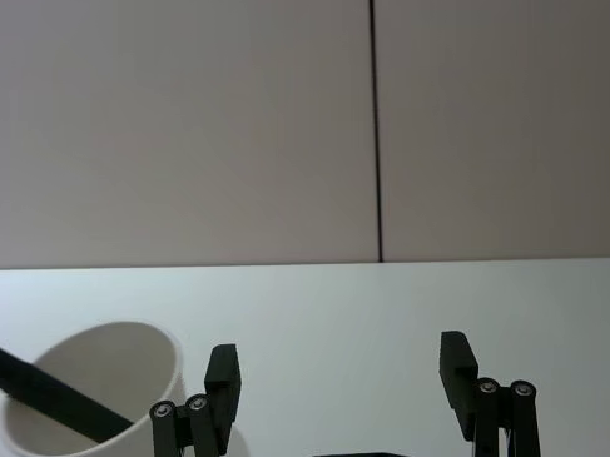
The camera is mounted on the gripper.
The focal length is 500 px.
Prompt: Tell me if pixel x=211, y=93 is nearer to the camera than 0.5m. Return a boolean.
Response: True

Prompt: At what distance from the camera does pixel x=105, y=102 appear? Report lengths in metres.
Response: 0.407m

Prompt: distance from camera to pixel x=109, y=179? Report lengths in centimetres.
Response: 45.2cm

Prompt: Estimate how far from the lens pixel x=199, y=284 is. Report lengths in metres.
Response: 0.468m

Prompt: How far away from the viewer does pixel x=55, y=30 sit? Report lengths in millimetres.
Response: 375mm

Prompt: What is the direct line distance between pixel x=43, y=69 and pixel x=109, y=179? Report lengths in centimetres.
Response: 10.5cm

